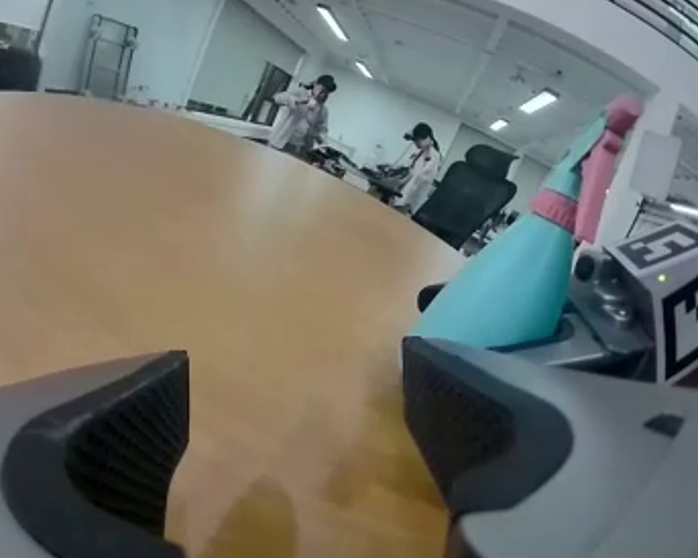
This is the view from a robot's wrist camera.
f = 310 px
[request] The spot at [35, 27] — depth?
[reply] 52.6 in.
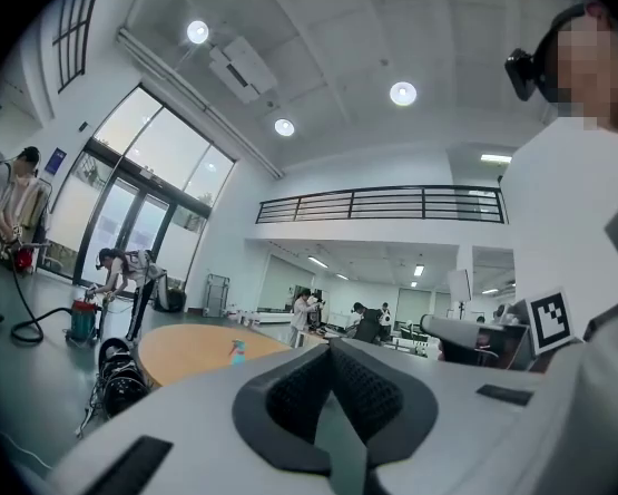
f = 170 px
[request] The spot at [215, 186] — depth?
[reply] 159.9 in.
